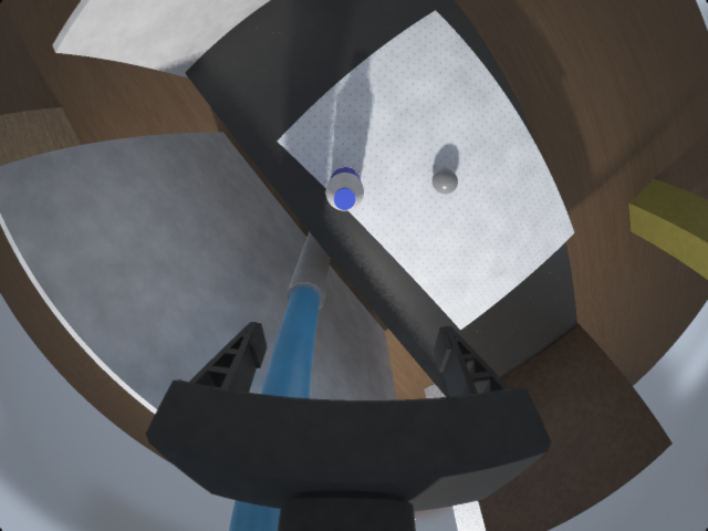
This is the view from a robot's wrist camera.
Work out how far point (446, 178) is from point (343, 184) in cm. Roughly 21 cm.
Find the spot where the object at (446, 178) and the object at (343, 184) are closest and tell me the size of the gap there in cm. Roughly 14 cm.
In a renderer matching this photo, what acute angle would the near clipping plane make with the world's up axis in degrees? Roughly 64°.
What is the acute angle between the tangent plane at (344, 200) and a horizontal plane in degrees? Roughly 0°.
